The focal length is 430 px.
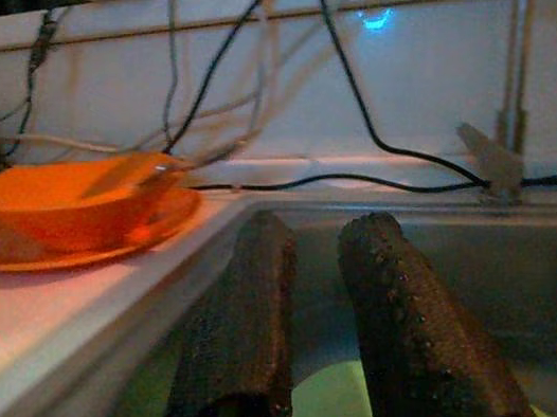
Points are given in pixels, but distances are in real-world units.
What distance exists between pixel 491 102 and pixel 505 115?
0.036m

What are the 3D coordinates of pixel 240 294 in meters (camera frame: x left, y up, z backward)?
(0.006, -0.014, -0.069)

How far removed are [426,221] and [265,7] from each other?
0.271 meters

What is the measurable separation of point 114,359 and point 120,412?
2.8cm

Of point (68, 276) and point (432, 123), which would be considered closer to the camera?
point (68, 276)

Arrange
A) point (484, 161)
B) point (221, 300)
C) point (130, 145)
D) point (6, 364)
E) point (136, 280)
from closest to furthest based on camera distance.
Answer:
point (221, 300), point (6, 364), point (136, 280), point (484, 161), point (130, 145)

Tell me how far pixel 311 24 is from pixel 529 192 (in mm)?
283

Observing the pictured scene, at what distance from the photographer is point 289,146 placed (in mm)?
507

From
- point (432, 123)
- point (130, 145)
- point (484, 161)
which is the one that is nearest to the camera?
point (484, 161)

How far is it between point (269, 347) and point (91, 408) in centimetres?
17.5

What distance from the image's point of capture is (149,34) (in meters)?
0.499

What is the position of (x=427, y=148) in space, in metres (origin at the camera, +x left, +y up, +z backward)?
(-0.160, 0.064, -0.451)

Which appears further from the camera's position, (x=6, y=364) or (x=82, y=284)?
(x=82, y=284)

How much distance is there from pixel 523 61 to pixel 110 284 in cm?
39.0

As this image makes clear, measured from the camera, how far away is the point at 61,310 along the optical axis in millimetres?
277

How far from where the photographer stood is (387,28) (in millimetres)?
425

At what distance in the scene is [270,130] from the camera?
506 millimetres

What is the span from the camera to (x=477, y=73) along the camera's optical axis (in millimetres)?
412

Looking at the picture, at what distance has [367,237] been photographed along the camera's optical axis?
0.087 meters

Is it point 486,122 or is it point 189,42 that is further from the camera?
point 189,42

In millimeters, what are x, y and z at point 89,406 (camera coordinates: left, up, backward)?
(87, -91, -194)

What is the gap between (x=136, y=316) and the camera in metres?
0.263

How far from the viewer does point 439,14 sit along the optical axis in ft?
1.339
